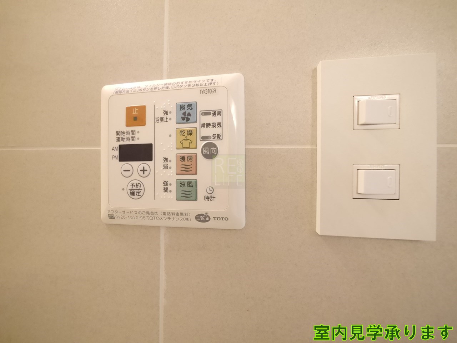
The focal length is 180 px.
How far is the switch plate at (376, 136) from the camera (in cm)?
12.5
